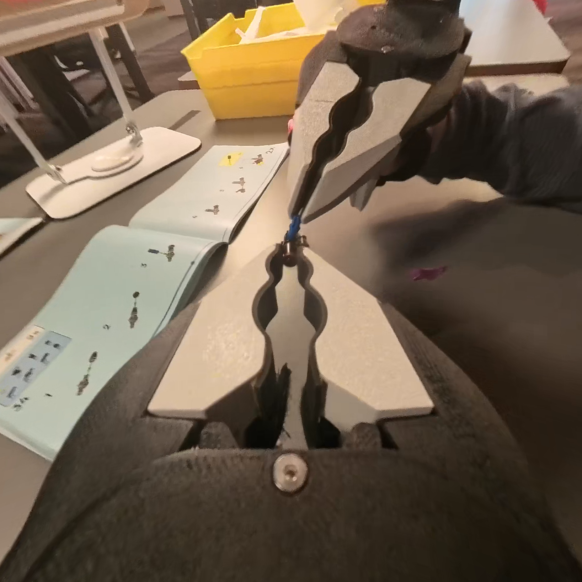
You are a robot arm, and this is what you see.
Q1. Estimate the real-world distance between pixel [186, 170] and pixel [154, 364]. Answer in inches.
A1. 14.6 inches.

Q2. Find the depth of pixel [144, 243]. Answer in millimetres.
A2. 263 millimetres.

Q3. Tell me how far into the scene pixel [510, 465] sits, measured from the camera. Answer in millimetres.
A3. 56 millimetres.

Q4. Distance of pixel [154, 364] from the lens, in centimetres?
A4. 7.5 centimetres.

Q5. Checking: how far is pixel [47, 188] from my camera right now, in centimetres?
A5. 39.8 centimetres.

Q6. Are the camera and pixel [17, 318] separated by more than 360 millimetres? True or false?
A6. False.

